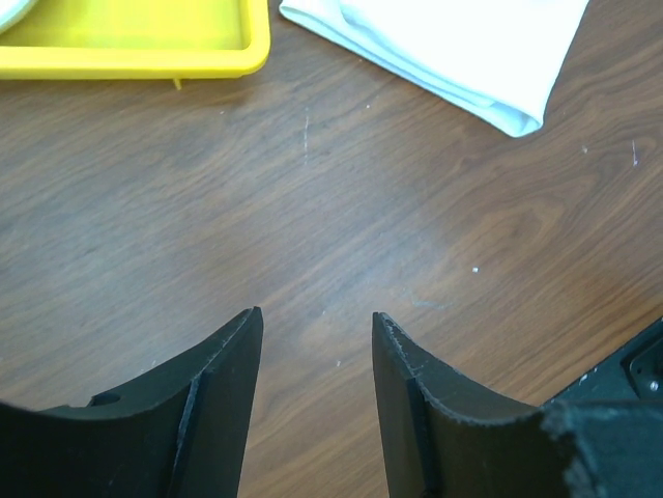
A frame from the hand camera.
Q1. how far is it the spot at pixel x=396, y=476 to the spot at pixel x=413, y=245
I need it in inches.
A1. About 11.0 inches.

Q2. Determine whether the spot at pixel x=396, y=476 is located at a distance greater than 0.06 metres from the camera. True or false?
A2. True

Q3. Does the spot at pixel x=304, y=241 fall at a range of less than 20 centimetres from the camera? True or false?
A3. False

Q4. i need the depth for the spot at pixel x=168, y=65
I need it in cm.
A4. 24.4 centimetres.

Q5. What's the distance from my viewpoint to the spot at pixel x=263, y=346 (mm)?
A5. Approximately 333 millimetres.

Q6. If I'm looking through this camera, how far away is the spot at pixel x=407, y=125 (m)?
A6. Close to 0.348 metres.

